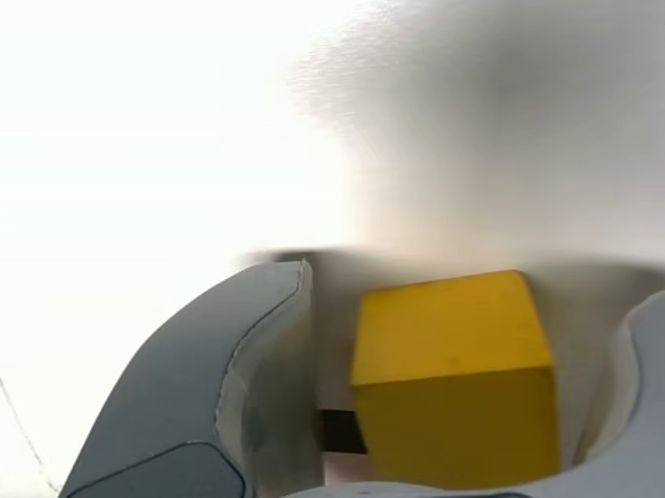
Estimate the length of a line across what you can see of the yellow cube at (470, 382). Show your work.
Physical size ≈ 3.9 cm
Edges: (354, 398), (553, 372)
Size in pixels = sqrt((553 - 354)^2 + (398 - 372)^2) = 201 px
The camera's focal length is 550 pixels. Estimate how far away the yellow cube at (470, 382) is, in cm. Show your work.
Distance = focal length * physical size / size in pixels = 550 * 3.9 / 201 = 10.7 cm
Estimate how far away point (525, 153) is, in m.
0.122
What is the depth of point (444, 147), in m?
0.124
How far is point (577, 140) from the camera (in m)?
0.119
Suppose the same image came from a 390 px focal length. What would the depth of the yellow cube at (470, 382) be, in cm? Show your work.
Distance = focal length * physical size / size in pixels = 390 * 3.9 / 201 = 7.6 cm
